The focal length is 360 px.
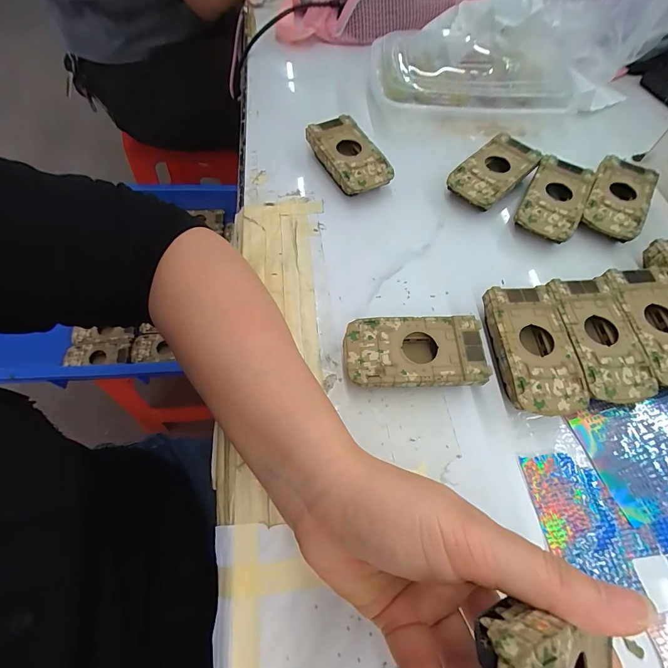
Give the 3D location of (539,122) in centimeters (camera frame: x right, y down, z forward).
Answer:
(22.3, -23.0, 38.7)

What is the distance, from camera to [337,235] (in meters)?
0.327

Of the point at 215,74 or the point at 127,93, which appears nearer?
the point at 215,74

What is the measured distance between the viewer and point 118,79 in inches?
25.91

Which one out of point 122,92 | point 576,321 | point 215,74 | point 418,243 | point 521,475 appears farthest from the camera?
point 122,92

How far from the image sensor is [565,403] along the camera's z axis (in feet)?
0.781

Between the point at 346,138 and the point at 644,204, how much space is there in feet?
0.923

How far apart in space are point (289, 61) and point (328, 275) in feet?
1.117

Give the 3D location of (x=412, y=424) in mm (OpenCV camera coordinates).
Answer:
(55, 63, 248)

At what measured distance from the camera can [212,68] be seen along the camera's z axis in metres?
0.605

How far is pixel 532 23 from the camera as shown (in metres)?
0.395

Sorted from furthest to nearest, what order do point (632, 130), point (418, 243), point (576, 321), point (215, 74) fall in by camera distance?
point (215, 74) > point (632, 130) > point (418, 243) > point (576, 321)

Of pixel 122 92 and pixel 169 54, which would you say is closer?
pixel 169 54

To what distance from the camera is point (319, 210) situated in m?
0.338

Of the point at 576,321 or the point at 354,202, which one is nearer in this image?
the point at 576,321

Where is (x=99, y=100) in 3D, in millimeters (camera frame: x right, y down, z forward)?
(-461, -458, 699)

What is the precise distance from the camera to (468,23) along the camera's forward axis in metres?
0.444

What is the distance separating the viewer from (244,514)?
0.217 m

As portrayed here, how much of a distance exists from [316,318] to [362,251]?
77 mm

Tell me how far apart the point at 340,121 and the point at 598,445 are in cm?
35.9

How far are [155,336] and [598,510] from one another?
57.3 cm

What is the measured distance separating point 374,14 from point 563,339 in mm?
491

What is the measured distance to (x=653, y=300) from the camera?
274mm
